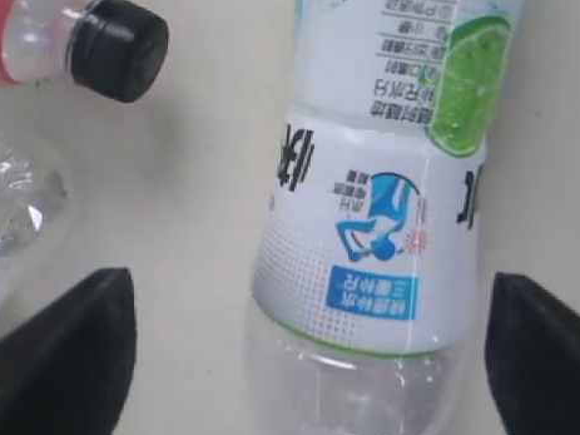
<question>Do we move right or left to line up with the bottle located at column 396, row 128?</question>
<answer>Right.</answer>
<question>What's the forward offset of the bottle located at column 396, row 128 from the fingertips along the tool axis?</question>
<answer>1.9 inches.</answer>
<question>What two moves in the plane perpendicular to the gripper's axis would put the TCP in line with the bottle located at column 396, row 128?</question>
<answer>0.8 inches to the right, then 0.9 inches up.</answer>
